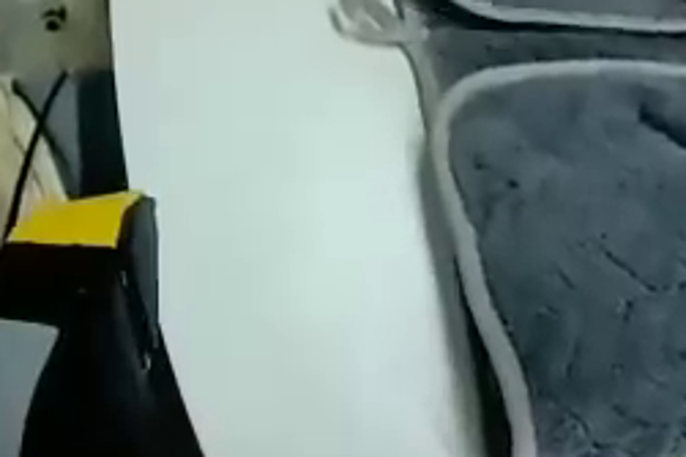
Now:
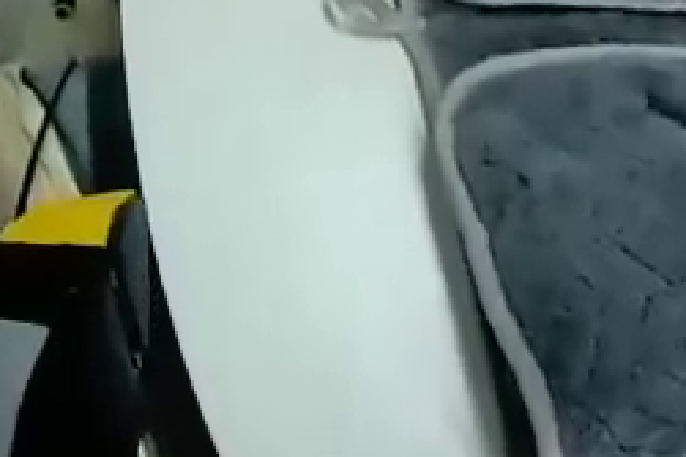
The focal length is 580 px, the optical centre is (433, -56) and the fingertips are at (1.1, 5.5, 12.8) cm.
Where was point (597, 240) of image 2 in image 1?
[582, 244]
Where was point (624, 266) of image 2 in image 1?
[607, 270]
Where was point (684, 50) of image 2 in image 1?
[680, 68]
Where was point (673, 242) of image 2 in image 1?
[658, 250]
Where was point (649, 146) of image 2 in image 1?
[638, 157]
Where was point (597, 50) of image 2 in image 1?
[593, 65]
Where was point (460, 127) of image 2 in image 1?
[456, 133]
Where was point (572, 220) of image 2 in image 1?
[558, 223]
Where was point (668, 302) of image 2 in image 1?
[649, 307]
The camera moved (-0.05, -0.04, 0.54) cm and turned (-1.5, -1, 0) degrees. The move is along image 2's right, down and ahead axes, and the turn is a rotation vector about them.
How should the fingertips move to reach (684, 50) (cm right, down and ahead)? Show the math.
Match in image 1: (680, 68)
Lens distortion: too large to triangulate
Depth: about 24.8 cm
Right of the camera: about 11.6 cm
Down from the camera: about 4.9 cm
Offset = (right, down, depth) - fingertips = (11.6, 4.9, 24.8) - (1.1, 5.5, 12.8) = (10.5, -0.6, 12.0) cm
Would the fingertips close on that exact spot? no
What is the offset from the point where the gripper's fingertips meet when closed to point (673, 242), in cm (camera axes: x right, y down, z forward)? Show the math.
Match in image 1: (658, 250)
Lens distortion: too large to triangulate
Depth: about 16.6 cm
Right of the camera: about 8.2 cm
Down from the camera: about 10.1 cm
Offset = (right, down, depth) - fingertips = (8.2, 10.1, 16.6) - (1.1, 5.5, 12.8) = (7.1, 4.6, 3.8) cm
Would the fingertips close on that exact spot? no
